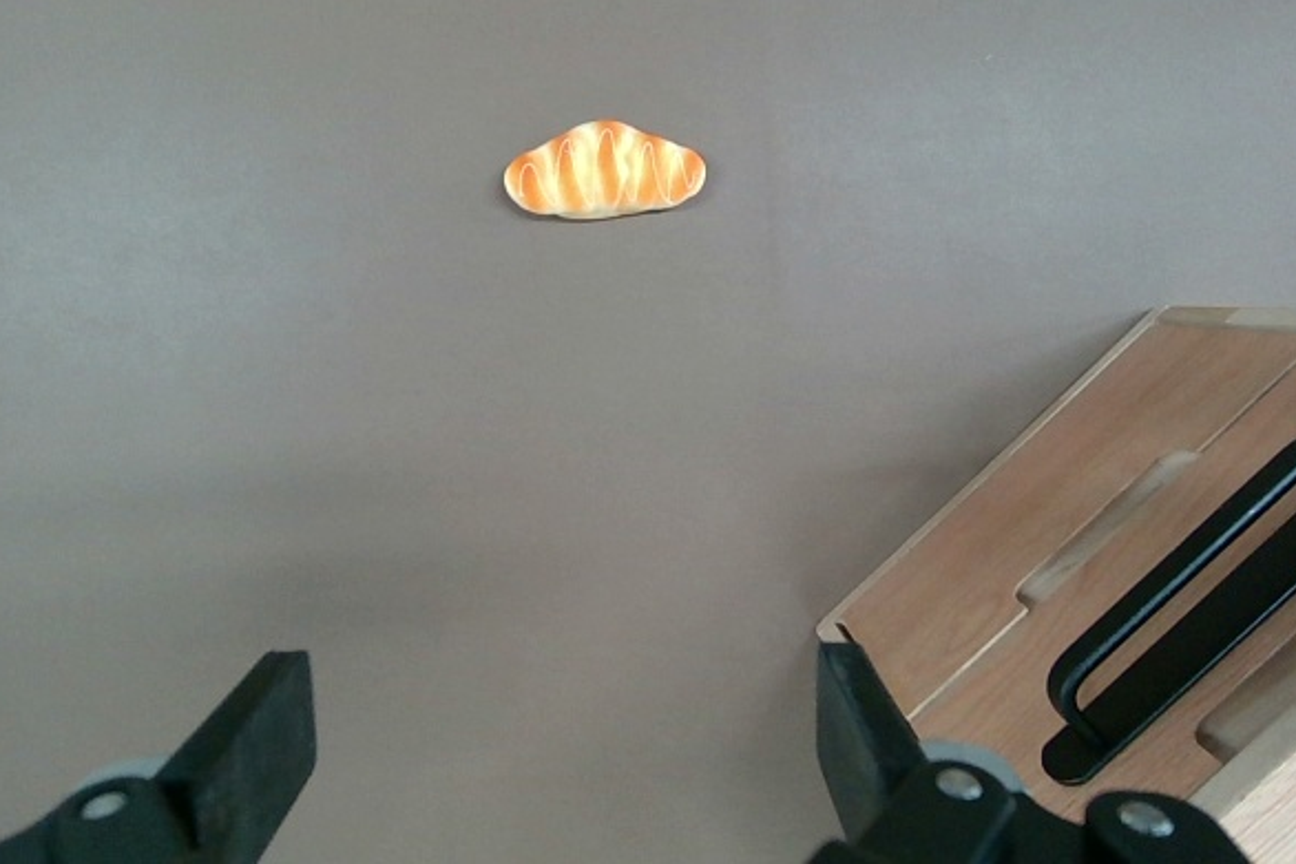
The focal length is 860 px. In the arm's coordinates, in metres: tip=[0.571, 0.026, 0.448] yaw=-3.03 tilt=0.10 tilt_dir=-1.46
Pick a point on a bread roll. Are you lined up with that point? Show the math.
Bread roll: pixel (604, 169)
Going straight down, the gripper lands at: (603, 377)
Error right in the picture: about 0.004 m
Error up in the picture: about 0.140 m
Picture right, in the arm's axes = (cos(yaw), sin(yaw)) = (cos(-3.03), sin(-3.03)) = (-0.994, -0.111)
Picture up, in the arm's axes = (-sin(yaw), cos(yaw)) = (0.111, -0.994)
Move = error right * picture right + error up * picture up = 0.004 * (-0.994, -0.111) + 0.140 * (0.111, -0.994) = (0.012, -0.140) m
Goal = tip + move = (0.571, 0.026) + (0.012, -0.140) = (0.583, -0.114) m
Length of the move = sqrt(0.012^2 + (-0.140)^2) = 0.141 m
Lined up (within 0.02 m)? 0.141 >= 0.02, so no
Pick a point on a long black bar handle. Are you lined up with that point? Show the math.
Long black bar handle: pixel (1175, 566)
Going straight down, the gripper lands at: (603, 377)
Error right in the picture: about 0.243 m
Error up in the picture: about -0.056 m
Picture right, in the arm's axes = (cos(yaw), sin(yaw)) = (cos(-3.03), sin(-3.03)) = (-0.994, -0.111)
Picture up, in the arm's axes = (-sin(yaw), cos(yaw)) = (0.111, -0.994)
Move = error right * picture right + error up * picture up = 0.243 * (-0.994, -0.111) + (-0.056) * (0.111, -0.994) = (-0.248, 0.029) m
Goal = tip + move = (0.571, 0.026) + (-0.248, 0.029) = (0.323, 0.055) m
Length of the move = sqrt((-0.248)^2 + 0.029^2) = 0.250 m
Lined up (within 0.02 m)? 0.250 >= 0.02, so no
